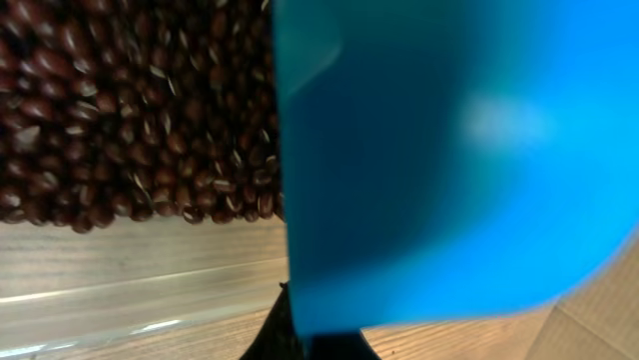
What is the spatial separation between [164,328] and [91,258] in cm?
5.8

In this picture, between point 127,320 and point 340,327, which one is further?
point 127,320

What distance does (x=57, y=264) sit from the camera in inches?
5.35

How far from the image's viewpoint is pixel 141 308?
162 mm

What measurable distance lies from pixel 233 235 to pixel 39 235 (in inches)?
3.12

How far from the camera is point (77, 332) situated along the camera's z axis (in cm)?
15.2

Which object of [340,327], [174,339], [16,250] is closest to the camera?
[340,327]

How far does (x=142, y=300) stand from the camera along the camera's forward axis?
0.527 ft

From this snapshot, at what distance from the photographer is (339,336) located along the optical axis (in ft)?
0.203

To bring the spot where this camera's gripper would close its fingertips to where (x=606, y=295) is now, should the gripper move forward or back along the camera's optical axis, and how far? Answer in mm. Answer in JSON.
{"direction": "forward", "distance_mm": 315}

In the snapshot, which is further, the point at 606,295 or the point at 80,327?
the point at 606,295

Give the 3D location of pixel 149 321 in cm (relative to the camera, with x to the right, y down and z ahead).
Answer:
(-8.7, 7.4, 16.7)

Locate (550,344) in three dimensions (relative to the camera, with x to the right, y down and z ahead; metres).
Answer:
(0.341, 0.242, 0.468)

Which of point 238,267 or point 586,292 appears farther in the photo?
point 586,292

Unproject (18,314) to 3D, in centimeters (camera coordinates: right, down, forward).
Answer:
(-12.7, 5.8, 13.7)

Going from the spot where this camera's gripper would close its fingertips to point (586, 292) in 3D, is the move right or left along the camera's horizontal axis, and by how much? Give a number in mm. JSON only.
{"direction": "right", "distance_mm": 359}

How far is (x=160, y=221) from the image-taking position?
5.86 inches

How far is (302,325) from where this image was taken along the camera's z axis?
6.6 centimetres

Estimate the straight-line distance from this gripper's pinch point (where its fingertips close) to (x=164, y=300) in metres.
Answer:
0.110

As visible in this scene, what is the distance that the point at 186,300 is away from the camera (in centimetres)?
17.2

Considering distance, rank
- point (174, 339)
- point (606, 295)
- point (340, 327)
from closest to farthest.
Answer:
1. point (340, 327)
2. point (174, 339)
3. point (606, 295)

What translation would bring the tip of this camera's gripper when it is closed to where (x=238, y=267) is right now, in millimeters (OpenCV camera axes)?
(-43, 14, 85)

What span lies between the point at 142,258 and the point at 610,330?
1.795ft

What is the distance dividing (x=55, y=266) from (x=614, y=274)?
55.7cm

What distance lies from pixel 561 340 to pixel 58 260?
591 millimetres

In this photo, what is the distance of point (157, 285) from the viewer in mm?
161

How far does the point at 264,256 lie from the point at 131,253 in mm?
67
